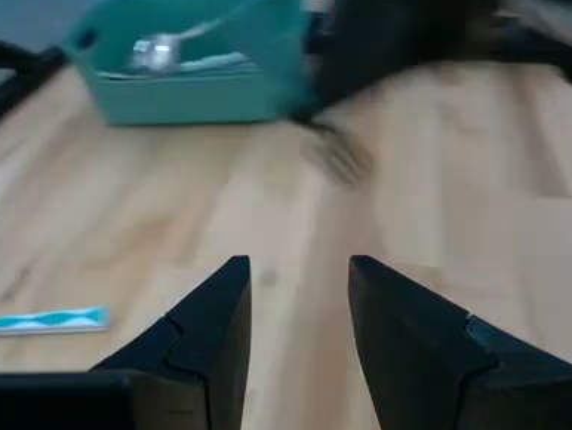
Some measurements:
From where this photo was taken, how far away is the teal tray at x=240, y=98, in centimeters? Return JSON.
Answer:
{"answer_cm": 40}
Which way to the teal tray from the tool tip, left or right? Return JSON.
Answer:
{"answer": "left"}
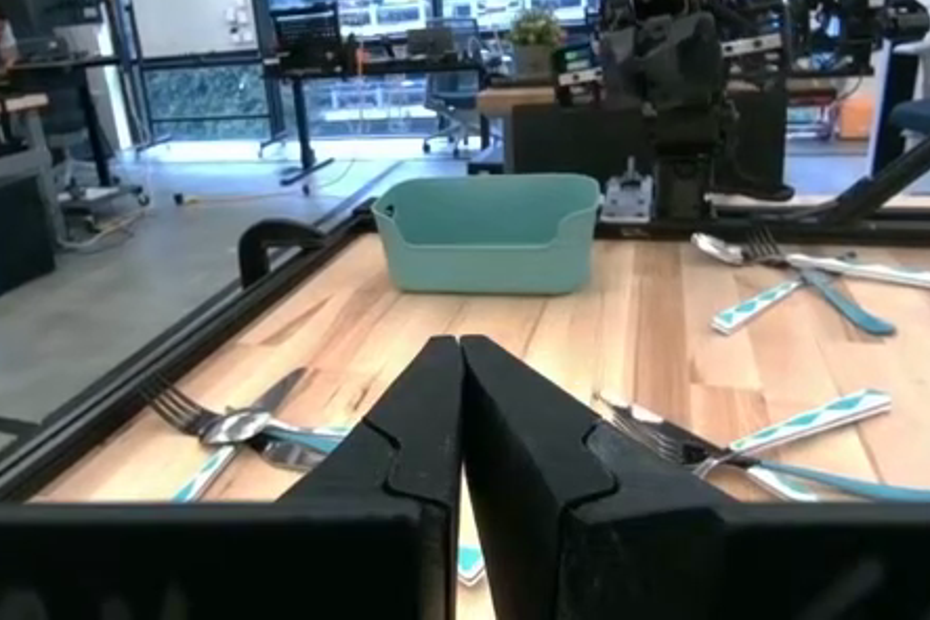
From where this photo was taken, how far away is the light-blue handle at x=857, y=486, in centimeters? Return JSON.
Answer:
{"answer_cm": 34}
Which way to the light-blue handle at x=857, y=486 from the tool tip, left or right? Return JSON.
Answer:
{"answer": "right"}
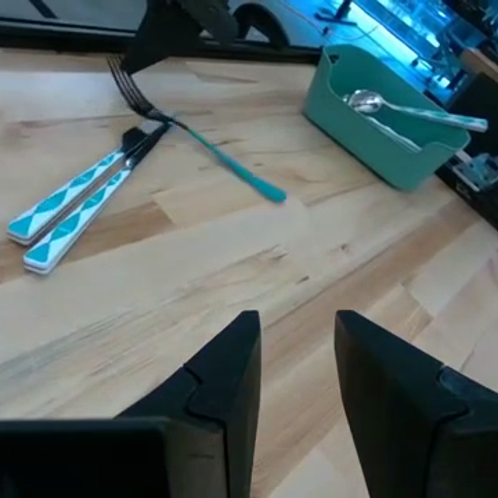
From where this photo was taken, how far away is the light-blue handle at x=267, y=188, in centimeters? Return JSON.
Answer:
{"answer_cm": 42}
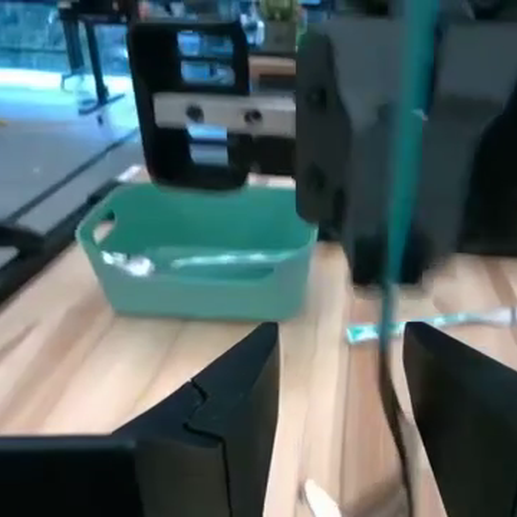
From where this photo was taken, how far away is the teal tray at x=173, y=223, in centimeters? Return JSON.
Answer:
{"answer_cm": 49}
